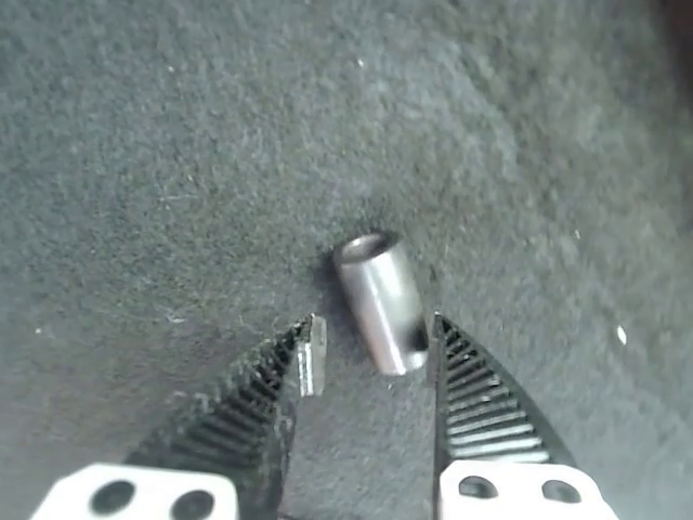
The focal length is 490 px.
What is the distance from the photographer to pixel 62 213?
0.425 ft

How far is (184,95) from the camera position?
117 mm

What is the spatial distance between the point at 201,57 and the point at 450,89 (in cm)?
5.9

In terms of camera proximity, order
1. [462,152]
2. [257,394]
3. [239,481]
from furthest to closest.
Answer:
1. [462,152]
2. [257,394]
3. [239,481]

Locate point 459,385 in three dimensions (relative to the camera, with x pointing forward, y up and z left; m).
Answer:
(0.100, -0.026, -0.021)

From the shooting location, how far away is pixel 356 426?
0.162 metres

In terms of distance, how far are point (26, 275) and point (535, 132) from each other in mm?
142

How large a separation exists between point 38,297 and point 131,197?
0.044 meters

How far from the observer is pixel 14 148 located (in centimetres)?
12.2

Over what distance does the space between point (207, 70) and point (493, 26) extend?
0.067 meters

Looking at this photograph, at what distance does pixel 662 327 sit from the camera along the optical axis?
0.146 meters

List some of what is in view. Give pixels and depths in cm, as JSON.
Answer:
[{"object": "sleeve", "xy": [381, 302], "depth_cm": 11.9}, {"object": "table", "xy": [164, 130], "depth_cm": 12.0}]

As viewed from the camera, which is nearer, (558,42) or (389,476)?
(558,42)

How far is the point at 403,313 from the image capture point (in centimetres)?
12.3

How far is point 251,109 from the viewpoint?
0.119m

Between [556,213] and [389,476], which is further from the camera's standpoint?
[389,476]

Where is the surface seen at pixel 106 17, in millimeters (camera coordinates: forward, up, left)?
(110, 54, 57)

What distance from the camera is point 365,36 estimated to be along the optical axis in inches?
4.41
